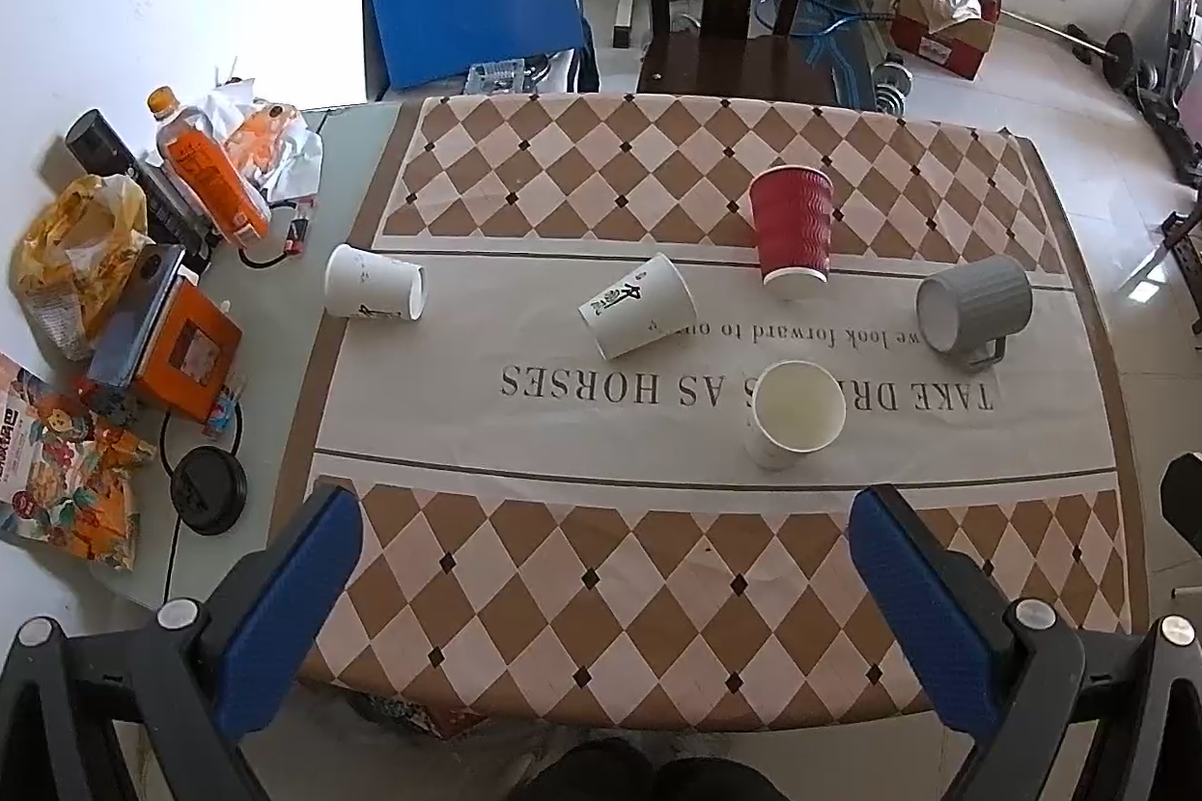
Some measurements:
To widen the gap between the plain cup at (364,285) and the white paper cup at (648,302) by nudging only the white paper cup at (648,302), which side of the white paper cup at (648,302) do you touch, right or left, in the camera's view? Left
To slide the white paper cup at (648,302) away from the plain cup at (364,285), which way do I push it, right or left, from the camera's view? Right
Would panning the wrist camera slightly left bring the orange bottle at (187,141) nearer the image centre? Yes
